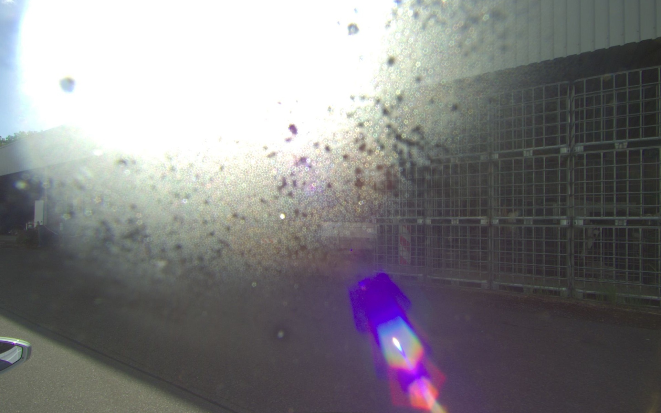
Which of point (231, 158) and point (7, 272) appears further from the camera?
point (231, 158)

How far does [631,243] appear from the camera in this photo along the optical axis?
16.8 ft

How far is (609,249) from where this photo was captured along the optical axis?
6.42 meters

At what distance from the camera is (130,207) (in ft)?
71.3

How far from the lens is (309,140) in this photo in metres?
16.8

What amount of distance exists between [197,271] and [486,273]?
6.86 meters

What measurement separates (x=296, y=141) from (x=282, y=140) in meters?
0.80

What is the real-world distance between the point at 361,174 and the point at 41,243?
716 inches

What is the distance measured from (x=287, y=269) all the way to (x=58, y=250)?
11.4m

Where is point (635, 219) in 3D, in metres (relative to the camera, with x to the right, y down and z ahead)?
(4.59, 0.10, 5.08)

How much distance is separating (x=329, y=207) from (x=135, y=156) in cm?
1412

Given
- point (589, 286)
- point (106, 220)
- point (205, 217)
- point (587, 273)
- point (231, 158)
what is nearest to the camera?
point (589, 286)

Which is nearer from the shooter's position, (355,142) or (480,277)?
(480,277)

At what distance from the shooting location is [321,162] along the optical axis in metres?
21.0

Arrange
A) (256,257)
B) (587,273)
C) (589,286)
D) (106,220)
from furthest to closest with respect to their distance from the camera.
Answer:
(106,220), (256,257), (587,273), (589,286)

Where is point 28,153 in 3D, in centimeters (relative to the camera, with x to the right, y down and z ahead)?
(-1704, -319, 1902)

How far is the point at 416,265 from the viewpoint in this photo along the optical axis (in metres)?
8.25

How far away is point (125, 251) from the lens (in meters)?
13.0

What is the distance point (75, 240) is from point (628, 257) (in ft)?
63.2

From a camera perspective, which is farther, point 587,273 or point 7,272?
point 7,272

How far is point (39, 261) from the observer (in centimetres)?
1083

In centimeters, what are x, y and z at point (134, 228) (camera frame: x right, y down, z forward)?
(-942, 72, 1625)

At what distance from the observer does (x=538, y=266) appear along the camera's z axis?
5.72m
